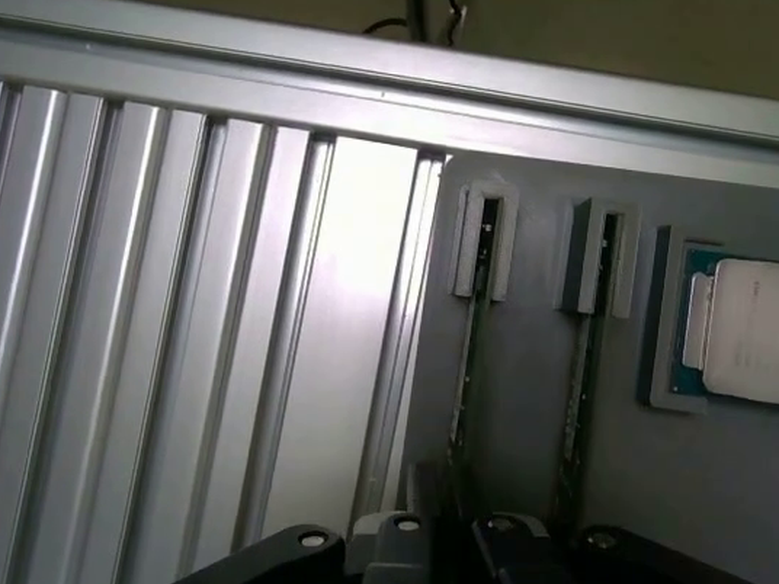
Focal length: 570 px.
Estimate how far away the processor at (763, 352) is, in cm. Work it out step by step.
True size ≈ 4.3 cm
Opposite edges: (758, 402), (774, 262)
Apparent size = √((774 − 758)² + (402 − 262)²) = 141 px
Depth = focal length × true size ÷ apparent size = 570 × 4.3 ÷ 141 = 17.4 cm
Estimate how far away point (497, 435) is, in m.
0.186
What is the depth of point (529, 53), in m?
1.066
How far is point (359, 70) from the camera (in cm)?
20.6
